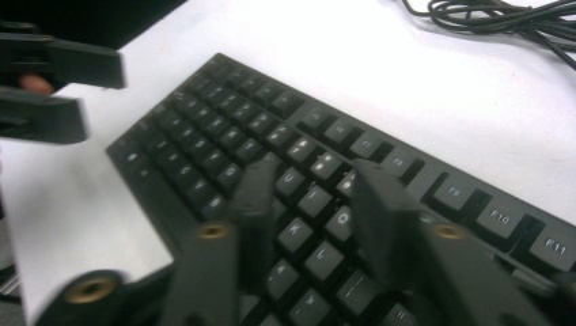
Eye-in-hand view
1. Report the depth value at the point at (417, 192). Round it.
approximately 14 cm
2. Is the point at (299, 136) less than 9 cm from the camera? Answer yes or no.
no
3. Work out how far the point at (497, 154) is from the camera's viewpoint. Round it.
approximately 16 cm
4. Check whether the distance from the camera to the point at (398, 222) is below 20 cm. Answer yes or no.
yes
